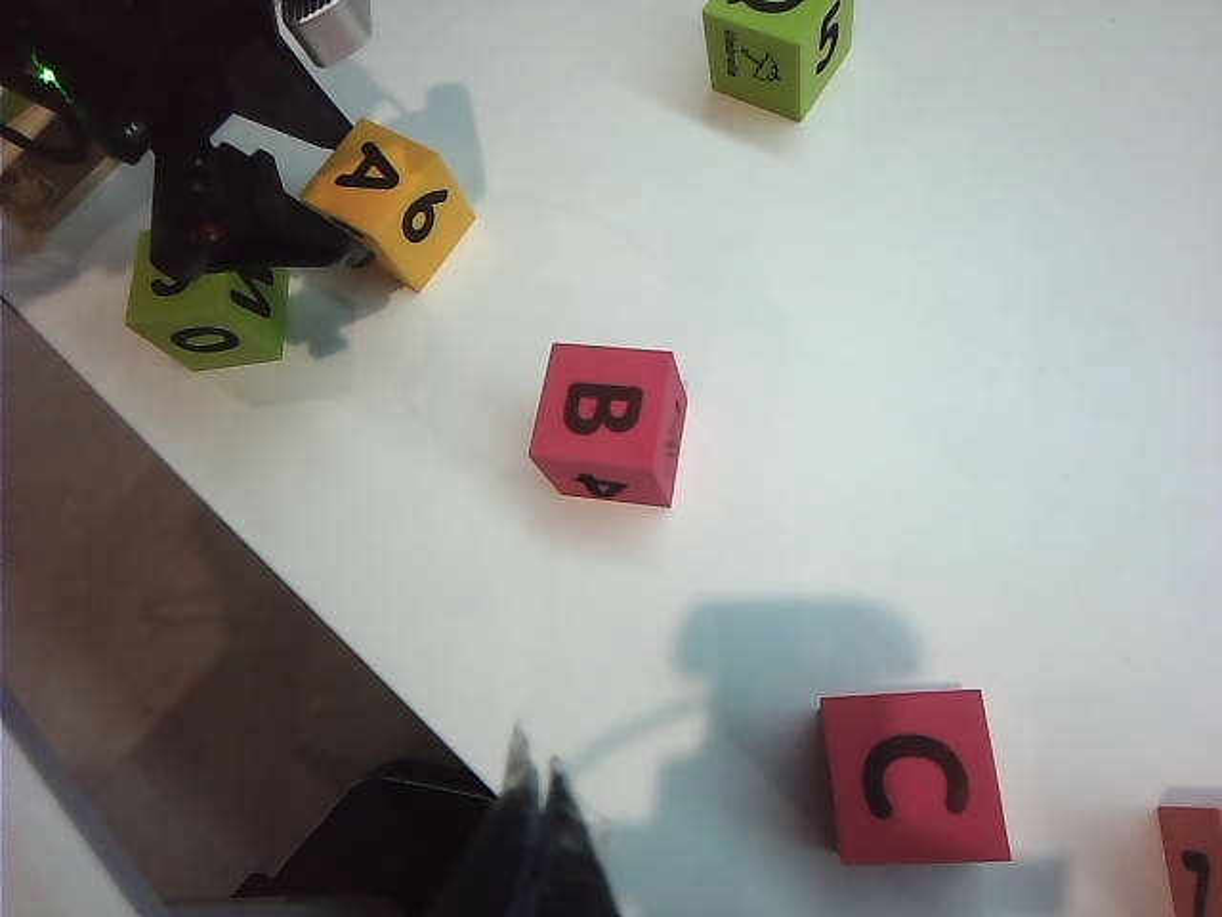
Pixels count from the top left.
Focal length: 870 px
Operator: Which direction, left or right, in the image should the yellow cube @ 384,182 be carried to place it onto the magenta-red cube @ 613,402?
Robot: right
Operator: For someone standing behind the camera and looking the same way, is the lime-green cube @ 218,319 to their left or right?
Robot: left
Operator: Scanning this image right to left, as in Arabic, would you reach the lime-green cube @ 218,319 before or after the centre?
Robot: after
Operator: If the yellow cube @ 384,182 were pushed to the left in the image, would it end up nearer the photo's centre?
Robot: no
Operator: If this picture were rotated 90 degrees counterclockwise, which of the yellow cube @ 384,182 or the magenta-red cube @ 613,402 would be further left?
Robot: the yellow cube
